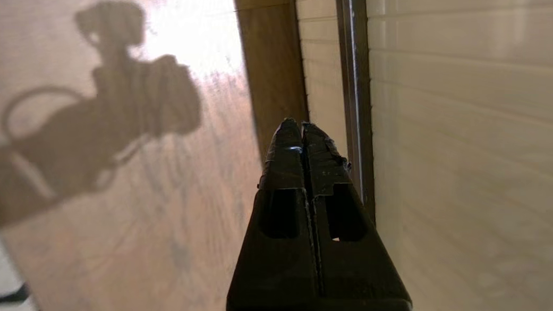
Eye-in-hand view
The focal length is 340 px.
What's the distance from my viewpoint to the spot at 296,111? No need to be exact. Approximately 53 centimeters.
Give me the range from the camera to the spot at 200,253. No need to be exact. It's roughly 56 centimeters from the lens.
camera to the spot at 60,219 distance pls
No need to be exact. About 48 centimeters from the camera.
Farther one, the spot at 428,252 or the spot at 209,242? The spot at 209,242 sits farther back.
